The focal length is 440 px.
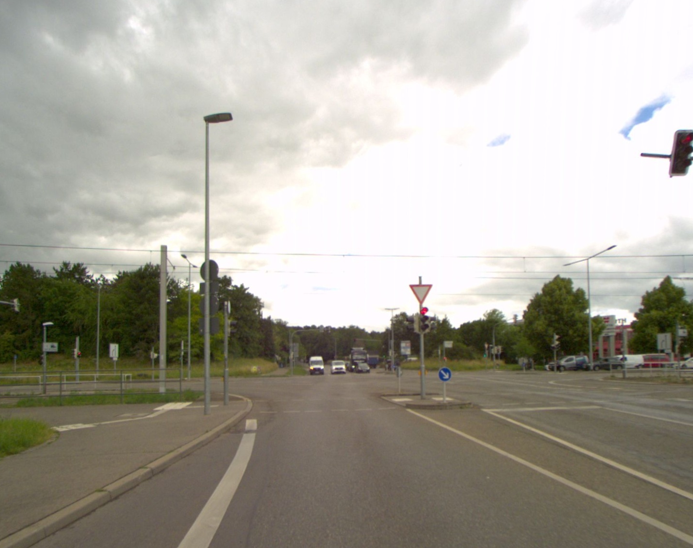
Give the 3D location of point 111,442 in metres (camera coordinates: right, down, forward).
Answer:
(-4.79, 3.39, 8.21)

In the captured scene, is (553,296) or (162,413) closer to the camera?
(162,413)

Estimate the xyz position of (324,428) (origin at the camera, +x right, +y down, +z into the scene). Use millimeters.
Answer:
(-539, 3630, 9791)

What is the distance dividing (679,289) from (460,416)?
6448cm

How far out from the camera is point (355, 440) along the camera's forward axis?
8.25 meters

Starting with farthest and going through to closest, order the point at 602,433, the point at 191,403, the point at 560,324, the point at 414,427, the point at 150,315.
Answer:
the point at 150,315 → the point at 560,324 → the point at 191,403 → the point at 414,427 → the point at 602,433

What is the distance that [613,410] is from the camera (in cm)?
1132

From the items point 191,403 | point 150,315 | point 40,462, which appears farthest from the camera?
point 150,315

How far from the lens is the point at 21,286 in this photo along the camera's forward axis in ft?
196

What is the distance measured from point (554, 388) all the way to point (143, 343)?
2252 inches

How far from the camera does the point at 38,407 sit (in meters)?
15.2

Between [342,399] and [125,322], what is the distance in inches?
2285

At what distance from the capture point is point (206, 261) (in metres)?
11.7

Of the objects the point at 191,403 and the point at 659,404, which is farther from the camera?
the point at 191,403

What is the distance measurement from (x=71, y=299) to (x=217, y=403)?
5802cm

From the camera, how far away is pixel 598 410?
11.6 meters

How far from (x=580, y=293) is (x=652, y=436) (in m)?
58.7

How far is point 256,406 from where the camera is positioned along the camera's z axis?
14952 mm

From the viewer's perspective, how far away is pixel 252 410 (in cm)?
1363

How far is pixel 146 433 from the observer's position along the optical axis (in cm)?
894

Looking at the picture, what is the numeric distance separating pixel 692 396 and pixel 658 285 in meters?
58.4

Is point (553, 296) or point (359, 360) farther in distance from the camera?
point (359, 360)

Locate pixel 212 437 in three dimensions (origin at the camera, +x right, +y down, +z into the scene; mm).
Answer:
(-2732, 3264, 8268)
